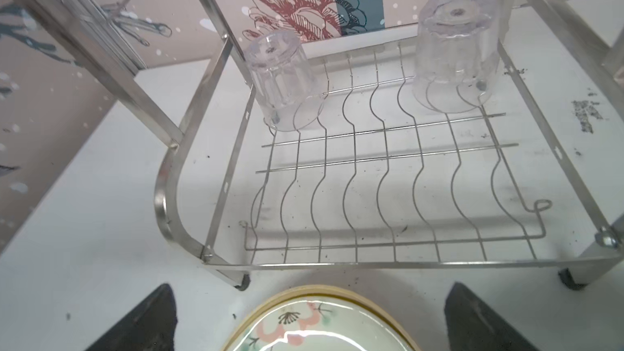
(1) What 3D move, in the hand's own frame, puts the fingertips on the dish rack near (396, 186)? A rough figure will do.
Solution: right 4 inches; down 4 inches; forward 8 inches
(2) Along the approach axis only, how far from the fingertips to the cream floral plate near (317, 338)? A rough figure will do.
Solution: about 3 inches
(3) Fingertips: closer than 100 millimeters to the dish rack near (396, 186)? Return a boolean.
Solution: false
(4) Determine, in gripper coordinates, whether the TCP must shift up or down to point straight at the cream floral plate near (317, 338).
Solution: down
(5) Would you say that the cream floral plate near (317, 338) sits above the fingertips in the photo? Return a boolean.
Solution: false
